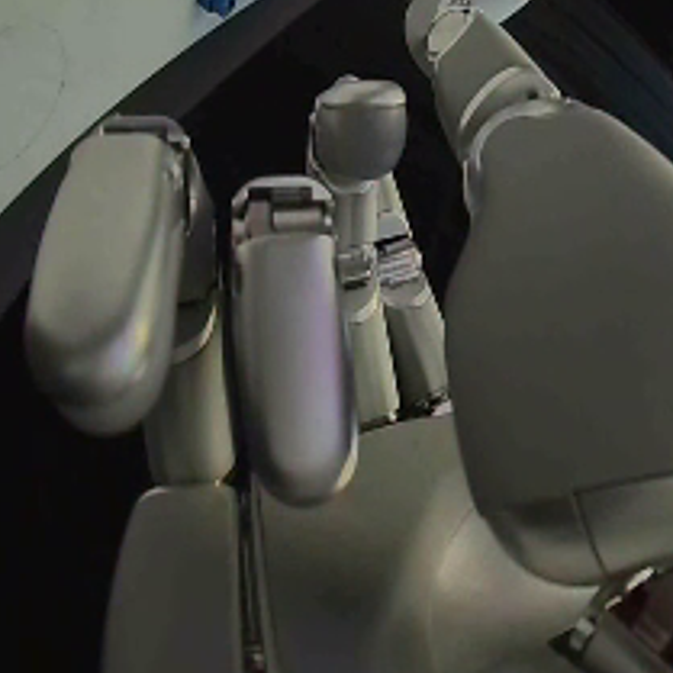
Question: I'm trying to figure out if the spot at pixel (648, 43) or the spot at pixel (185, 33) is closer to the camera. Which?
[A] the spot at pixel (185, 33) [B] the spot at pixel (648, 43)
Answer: [A] the spot at pixel (185, 33)

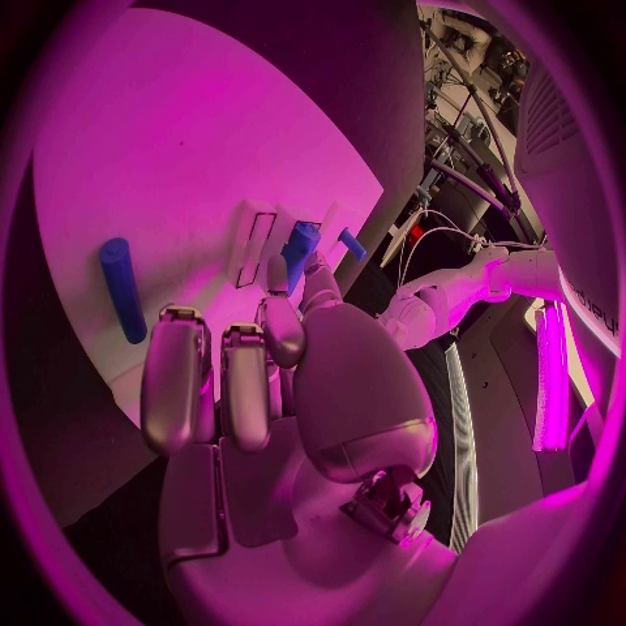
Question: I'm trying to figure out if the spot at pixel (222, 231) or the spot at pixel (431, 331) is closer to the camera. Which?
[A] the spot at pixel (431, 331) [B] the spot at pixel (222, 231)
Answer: [B] the spot at pixel (222, 231)

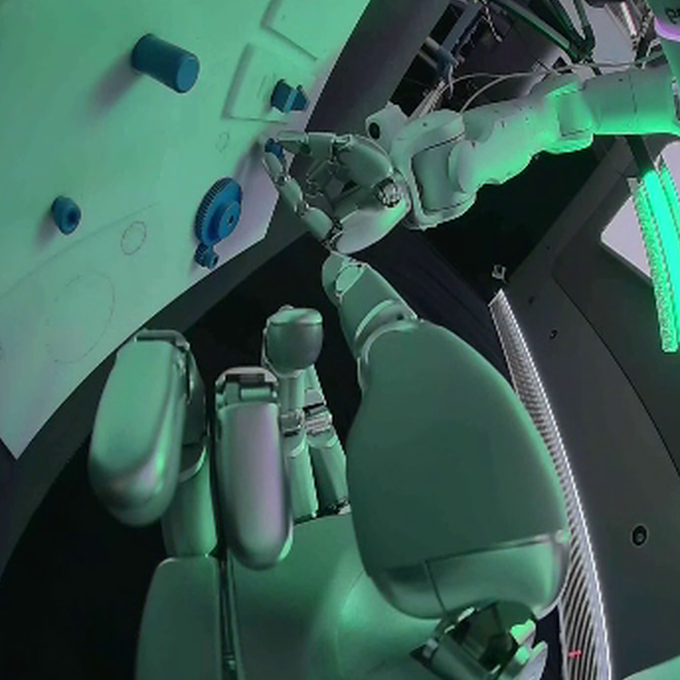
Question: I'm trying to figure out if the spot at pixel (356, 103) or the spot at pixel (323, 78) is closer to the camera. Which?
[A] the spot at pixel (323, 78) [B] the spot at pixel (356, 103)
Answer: [A] the spot at pixel (323, 78)

